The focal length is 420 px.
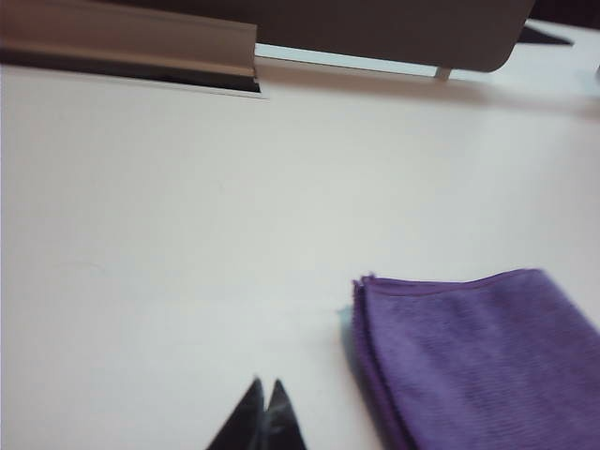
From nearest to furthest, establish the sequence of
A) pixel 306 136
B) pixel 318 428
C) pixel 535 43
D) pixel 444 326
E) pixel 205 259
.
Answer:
pixel 318 428 < pixel 444 326 < pixel 205 259 < pixel 306 136 < pixel 535 43

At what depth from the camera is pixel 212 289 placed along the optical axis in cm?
26.8

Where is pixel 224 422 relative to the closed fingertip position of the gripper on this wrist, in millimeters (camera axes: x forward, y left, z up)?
(109, 31, -56)

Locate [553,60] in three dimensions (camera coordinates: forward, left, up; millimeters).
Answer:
(956, -549, 371)

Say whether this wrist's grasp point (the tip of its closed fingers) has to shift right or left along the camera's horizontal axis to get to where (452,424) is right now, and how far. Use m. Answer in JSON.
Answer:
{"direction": "right", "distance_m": 0.078}

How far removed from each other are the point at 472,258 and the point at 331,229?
113 mm

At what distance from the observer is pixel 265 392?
0.721 feet

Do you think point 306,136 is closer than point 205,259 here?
No

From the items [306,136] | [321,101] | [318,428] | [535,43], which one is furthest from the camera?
[535,43]

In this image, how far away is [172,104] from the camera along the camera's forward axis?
1.521 feet

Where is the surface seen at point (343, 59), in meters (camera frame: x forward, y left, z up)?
(0.692, -0.058, 0.270)

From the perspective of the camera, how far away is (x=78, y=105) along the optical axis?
0.42 meters

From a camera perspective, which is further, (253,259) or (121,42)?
(121,42)

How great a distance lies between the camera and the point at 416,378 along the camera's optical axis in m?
0.22

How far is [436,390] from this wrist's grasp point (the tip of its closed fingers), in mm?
154

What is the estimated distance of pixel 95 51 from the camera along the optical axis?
542mm

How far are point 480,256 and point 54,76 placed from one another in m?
0.47

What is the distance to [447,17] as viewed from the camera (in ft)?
2.06

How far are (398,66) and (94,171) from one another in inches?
21.38

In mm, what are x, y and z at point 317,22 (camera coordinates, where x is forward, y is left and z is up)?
(602, -13, 288)

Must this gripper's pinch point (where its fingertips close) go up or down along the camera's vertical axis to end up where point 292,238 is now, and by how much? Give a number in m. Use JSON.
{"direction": "up", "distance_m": 0.029}

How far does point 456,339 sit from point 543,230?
0.20m

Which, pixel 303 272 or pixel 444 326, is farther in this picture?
pixel 303 272

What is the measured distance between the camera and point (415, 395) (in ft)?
0.70

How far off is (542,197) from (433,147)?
0.12m

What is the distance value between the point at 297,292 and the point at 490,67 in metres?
0.60

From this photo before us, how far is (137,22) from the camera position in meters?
0.54
